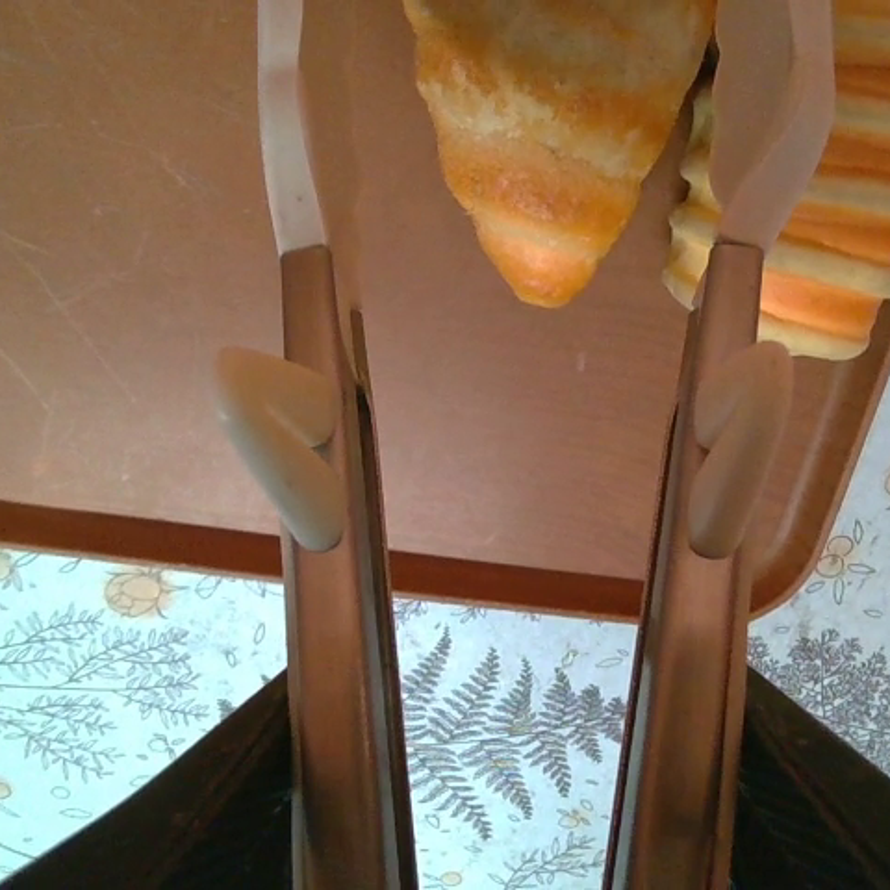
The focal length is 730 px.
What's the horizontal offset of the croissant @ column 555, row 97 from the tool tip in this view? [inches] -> 0.4 to the right
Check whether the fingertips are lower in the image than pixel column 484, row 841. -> no
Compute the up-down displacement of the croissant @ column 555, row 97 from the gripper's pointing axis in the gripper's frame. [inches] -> 2.8 up
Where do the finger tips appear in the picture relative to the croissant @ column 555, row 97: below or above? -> below
